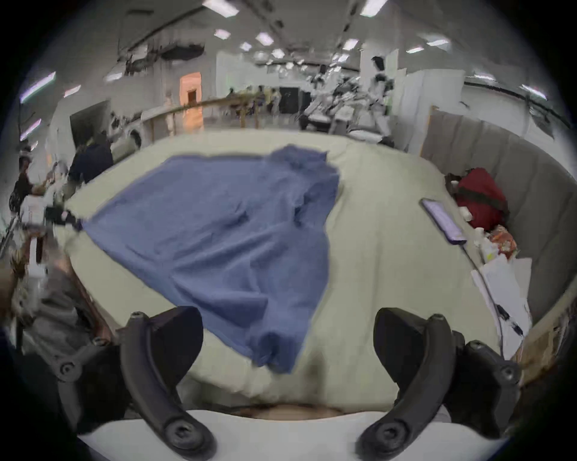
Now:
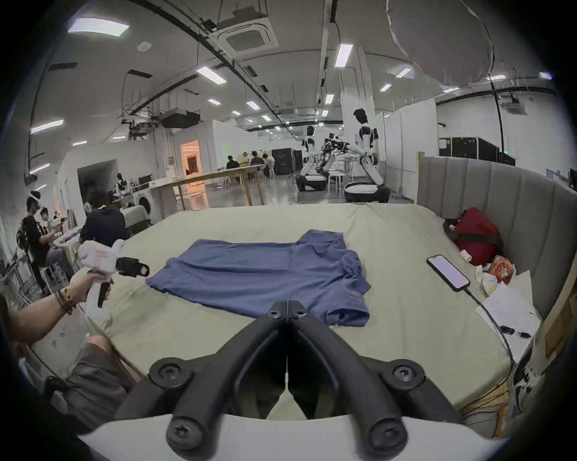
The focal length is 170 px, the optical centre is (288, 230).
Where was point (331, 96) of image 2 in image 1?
[353, 43]
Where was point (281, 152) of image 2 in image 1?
[288, 90]
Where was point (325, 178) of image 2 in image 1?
[330, 120]
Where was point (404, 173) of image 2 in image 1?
[414, 131]
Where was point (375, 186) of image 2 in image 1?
[380, 137]
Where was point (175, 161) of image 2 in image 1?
[172, 93]
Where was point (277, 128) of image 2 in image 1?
[288, 66]
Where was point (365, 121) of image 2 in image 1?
[383, 68]
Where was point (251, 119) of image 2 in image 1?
[261, 53]
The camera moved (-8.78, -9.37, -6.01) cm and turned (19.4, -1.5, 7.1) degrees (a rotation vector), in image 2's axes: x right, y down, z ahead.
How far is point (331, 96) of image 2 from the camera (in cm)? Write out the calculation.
Same point in image 1: (353, 43)
Lens distortion: too large to triangulate
Depth: about 531.3 cm
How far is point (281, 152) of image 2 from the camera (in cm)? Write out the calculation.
Same point in image 1: (288, 90)
Lens distortion: too large to triangulate
Depth: about 765.1 cm
